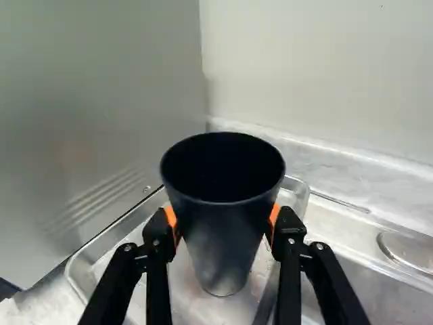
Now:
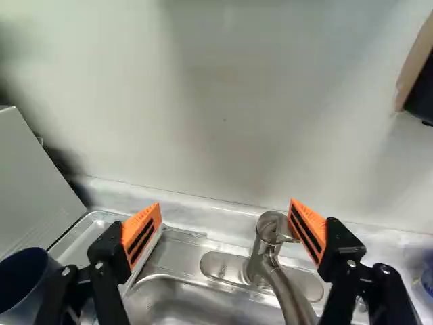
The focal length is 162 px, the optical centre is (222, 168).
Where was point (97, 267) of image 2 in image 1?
on the gripper
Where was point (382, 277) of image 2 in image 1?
on the gripper
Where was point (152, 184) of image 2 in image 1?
[300, 127]
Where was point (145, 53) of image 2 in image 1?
out of view
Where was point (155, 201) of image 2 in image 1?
[303, 149]
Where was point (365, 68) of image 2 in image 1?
out of view
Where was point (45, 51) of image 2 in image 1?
out of view
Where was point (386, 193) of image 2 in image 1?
out of view
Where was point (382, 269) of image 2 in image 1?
on the gripper
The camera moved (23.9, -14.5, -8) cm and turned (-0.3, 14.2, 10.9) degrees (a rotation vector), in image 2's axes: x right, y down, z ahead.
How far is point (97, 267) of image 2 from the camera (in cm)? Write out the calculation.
Match in image 1: it moves with the camera, so can't triangulate
Depth by eye ≈ 10.0 cm
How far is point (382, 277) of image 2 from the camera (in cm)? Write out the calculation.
Match in image 1: it moves with the camera, so can't triangulate
Depth by eye ≈ 9.3 cm
